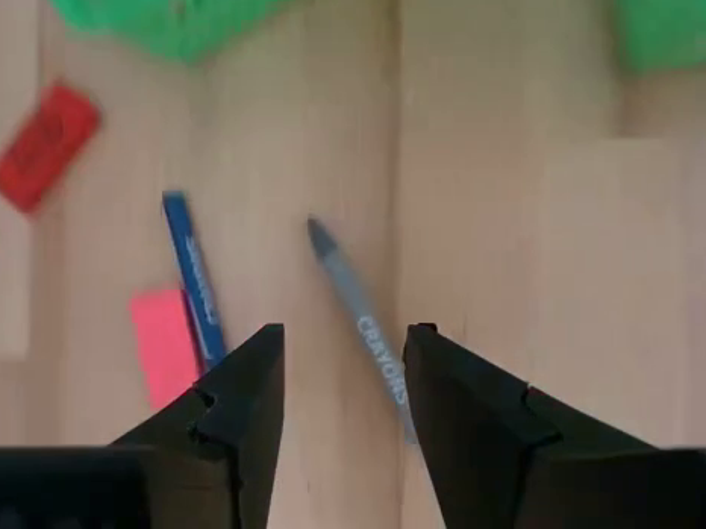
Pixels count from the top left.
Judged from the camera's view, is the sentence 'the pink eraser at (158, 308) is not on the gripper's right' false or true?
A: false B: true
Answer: B
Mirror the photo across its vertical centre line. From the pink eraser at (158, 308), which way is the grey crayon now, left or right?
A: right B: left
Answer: B
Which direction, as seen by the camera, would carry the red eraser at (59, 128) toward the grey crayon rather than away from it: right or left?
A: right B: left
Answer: A
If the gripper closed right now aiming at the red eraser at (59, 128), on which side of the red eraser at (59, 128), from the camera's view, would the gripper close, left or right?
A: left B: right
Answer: B
